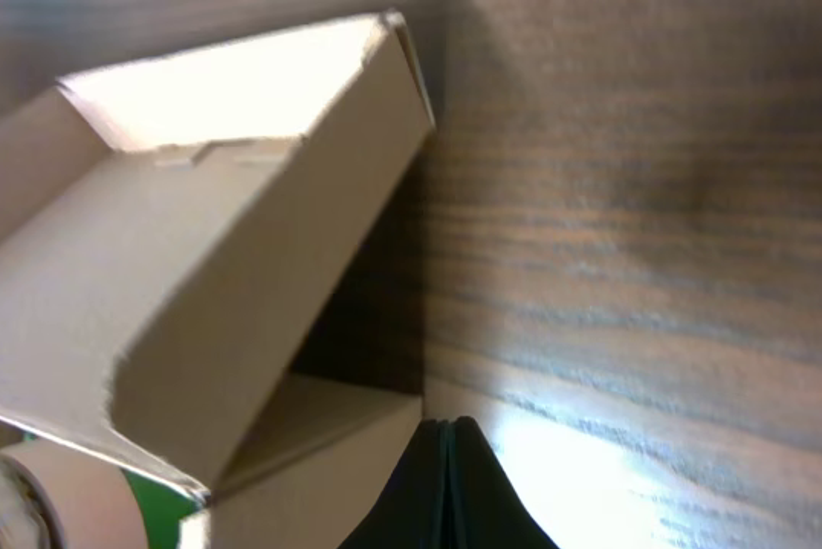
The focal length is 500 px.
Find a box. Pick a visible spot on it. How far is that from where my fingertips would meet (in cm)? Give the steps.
Where the fingertips would meet: pixel (449, 455), depth: about 9.5 cm
Box: pixel (182, 182), depth: about 21.0 cm
Ahead = object depth - fingertip depth = 21.0 - 9.5 = 11.5 cm
Right of the fingertips: about -11.4 cm
Down from the fingertips: about -7.3 cm
Total distance = sqrt(ahead^2 + right^2 + down^2) = sqrt(11.5^2 + (-11.4)^2 + (-7.3)^2) = 17.8 cm
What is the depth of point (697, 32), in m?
0.15
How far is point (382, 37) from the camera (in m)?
0.15
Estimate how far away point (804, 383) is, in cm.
14.0
